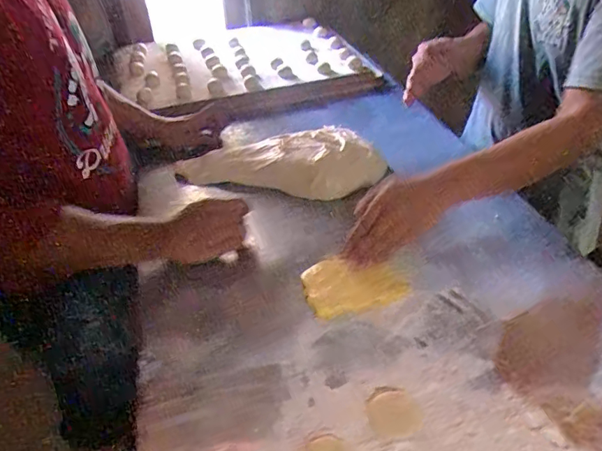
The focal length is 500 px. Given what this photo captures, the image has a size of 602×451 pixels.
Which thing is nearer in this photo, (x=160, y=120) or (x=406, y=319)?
(x=406, y=319)

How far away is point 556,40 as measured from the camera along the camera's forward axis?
0.856 metres

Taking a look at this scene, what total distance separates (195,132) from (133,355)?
0.647 m

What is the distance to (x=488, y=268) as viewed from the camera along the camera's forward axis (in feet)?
2.416

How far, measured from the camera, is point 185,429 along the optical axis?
55.0 centimetres

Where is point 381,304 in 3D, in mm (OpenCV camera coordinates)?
(109, 107, 675)

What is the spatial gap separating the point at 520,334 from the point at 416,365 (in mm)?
148

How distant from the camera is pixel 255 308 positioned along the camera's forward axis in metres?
0.707

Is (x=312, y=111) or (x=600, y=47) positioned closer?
(x=600, y=47)

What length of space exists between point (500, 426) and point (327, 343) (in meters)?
0.215

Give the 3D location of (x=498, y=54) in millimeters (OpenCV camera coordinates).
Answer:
(391, -338, 988)

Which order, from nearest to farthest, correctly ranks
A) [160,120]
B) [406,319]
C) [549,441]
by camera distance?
[549,441]
[406,319]
[160,120]

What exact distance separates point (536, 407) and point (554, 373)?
0.059m

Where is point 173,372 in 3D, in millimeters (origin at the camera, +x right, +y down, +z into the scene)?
(-157, 181, 616)

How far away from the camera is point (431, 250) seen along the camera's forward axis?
0.750 m

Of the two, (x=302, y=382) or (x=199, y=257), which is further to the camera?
(x=199, y=257)

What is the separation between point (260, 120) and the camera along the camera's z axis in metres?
1.167

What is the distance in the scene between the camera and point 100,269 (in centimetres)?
69.7

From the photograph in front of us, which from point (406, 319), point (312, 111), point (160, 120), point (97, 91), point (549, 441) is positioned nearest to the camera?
point (549, 441)

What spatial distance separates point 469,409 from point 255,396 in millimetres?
242

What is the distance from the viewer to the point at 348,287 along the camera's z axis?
0.697 metres

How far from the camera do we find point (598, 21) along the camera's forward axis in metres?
0.744

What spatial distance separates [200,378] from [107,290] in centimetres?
17.1
